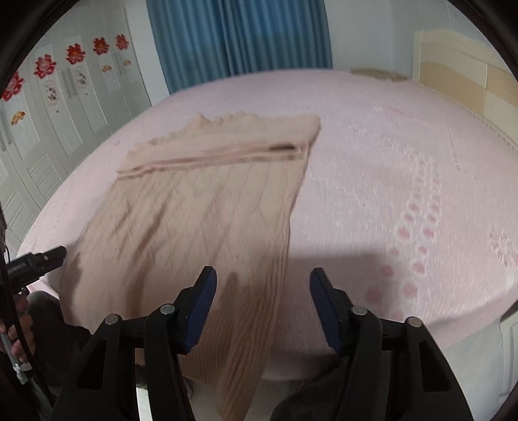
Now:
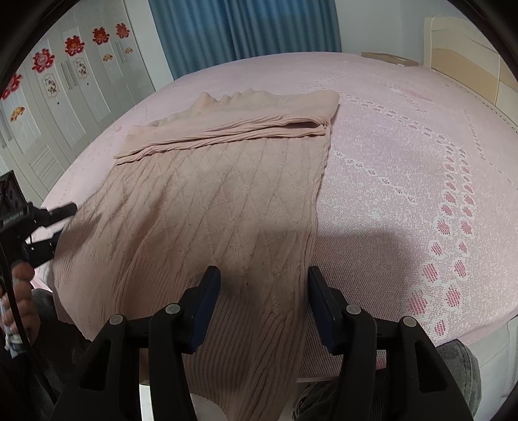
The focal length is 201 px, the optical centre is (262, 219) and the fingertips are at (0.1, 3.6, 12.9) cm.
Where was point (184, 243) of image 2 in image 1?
[183, 248]
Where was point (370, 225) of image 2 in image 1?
[334, 233]
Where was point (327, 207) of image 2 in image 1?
[299, 219]
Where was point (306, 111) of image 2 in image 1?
[288, 136]
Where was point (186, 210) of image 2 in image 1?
[184, 222]
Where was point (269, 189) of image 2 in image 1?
[252, 205]
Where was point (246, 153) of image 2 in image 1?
[234, 173]
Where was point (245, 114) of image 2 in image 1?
[235, 137]
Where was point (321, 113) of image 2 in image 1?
[301, 138]
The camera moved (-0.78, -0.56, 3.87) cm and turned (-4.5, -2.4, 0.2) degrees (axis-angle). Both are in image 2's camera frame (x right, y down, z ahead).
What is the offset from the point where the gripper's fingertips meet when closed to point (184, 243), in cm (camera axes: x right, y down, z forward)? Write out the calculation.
In image 1: (183, 248)
Lens distortion: too large to triangulate
Depth by eye ~ 14.4 cm
Right of the camera ~ -5.9 cm
Down from the camera ~ 1.8 cm
From the fingertips = (right, down, depth) - fingertips = (-5.9, 1.8, 14.4) - (0.1, 3.6, 12.9) = (-6.0, -1.8, 1.5) cm
Would the fingertips close on that exact spot? no
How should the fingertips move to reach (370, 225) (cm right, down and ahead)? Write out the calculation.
In image 1: (334, 233)
Lens distortion: too large to triangulate
Depth by eye ~ 13.6 cm
Right of the camera ~ 8.2 cm
Down from the camera ~ 0.5 cm
From the fingertips = (right, down, depth) - fingertips = (8.2, 0.5, 13.6) - (0.1, 3.6, 12.9) = (8.1, -3.1, 0.7) cm
Would the fingertips close on that exact spot? no
